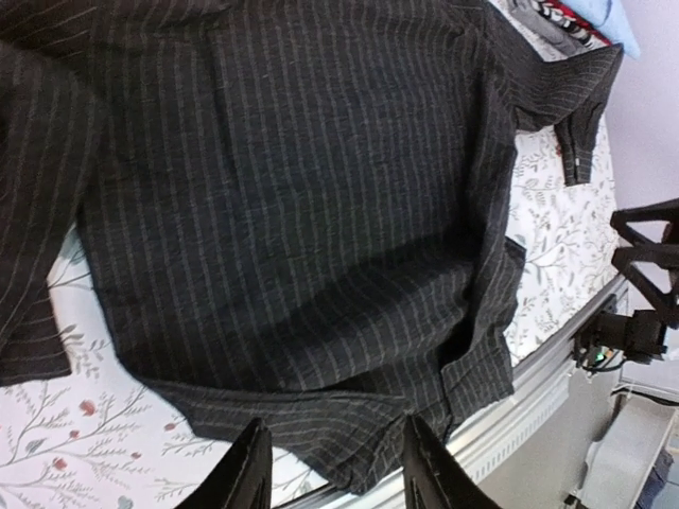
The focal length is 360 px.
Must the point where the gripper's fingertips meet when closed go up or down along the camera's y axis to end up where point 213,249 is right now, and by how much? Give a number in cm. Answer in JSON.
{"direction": "up", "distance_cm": 5.2}

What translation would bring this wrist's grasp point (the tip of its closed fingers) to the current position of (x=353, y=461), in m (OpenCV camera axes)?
(0.014, 0.127, 0.176)

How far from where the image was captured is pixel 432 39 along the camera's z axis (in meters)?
0.300

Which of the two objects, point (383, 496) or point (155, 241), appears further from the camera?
point (383, 496)

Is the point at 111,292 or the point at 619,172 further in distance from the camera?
the point at 619,172

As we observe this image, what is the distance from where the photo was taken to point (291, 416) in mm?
207

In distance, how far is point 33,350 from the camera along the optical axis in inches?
6.28

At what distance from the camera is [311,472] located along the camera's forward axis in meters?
0.270

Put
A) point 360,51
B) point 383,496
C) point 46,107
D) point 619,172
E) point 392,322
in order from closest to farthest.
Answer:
point 46,107 → point 392,322 → point 360,51 → point 383,496 → point 619,172

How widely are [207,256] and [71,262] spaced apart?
0.090m

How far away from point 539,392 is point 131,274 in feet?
1.721

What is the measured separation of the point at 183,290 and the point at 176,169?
76 mm

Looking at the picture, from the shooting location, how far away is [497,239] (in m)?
0.273

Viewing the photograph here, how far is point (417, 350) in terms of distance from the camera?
10.49 inches

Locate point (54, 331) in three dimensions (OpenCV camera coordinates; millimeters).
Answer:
(-171, 49, 170)

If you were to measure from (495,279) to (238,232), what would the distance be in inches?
8.14

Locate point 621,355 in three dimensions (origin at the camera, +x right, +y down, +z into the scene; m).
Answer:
(0.631, 0.235, 0.606)

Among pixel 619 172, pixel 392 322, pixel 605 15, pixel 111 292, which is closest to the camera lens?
pixel 111 292

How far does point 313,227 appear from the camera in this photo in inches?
10.03

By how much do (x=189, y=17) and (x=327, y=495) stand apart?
398mm

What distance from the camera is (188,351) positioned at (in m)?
0.206

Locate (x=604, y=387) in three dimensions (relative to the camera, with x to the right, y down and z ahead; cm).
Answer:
(58.9, 30.3, 60.6)

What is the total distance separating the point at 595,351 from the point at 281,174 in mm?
631

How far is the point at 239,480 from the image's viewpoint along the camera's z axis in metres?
0.062

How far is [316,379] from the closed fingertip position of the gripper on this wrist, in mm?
123

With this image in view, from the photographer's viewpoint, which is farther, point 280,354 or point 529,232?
point 529,232

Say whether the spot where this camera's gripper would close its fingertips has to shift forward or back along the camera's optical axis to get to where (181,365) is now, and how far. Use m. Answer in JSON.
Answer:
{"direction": "forward", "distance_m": 0.107}
